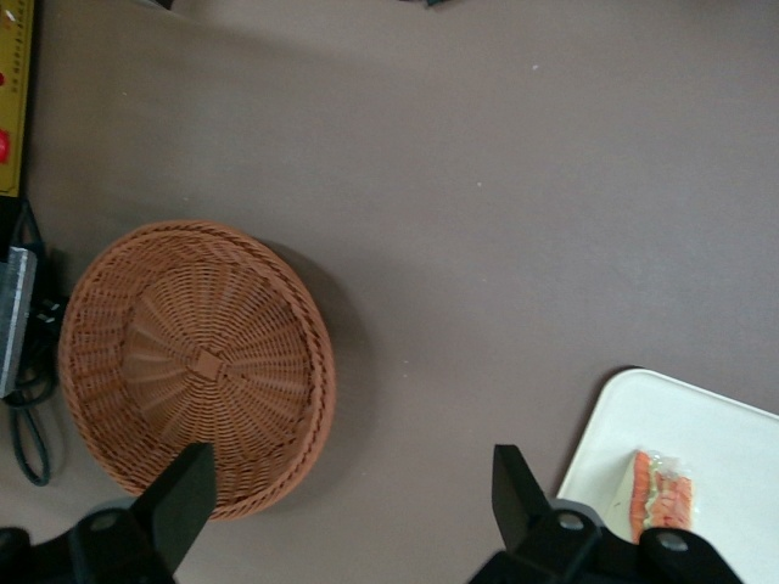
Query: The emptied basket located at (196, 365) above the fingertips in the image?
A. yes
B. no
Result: A. yes
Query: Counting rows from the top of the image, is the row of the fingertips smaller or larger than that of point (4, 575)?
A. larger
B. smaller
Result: B. smaller
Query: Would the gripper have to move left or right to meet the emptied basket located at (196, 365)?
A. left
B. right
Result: A. left
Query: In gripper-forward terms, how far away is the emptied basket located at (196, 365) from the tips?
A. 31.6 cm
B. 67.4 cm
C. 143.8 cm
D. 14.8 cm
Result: A. 31.6 cm
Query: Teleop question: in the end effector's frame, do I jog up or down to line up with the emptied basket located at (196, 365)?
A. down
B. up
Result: A. down
